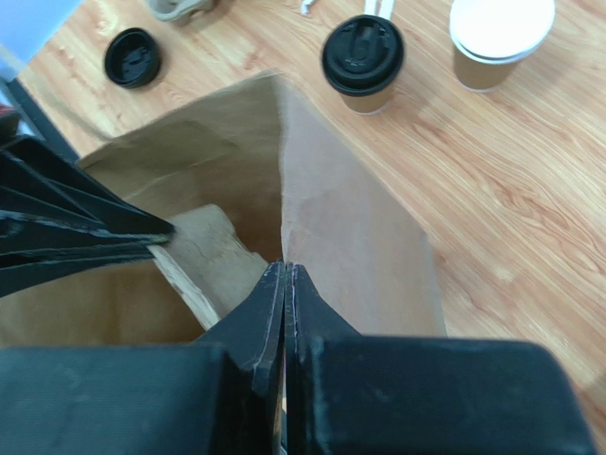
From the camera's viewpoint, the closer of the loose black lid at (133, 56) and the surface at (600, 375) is the surface at (600, 375).
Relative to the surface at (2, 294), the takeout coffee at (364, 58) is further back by 277 millimetres.
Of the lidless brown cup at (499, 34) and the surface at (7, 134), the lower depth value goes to the surface at (7, 134).
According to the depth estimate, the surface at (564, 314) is 442 millimetres from the camera.
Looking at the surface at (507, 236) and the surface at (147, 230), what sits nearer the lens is the surface at (147, 230).
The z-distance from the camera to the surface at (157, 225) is 197 millimetres.
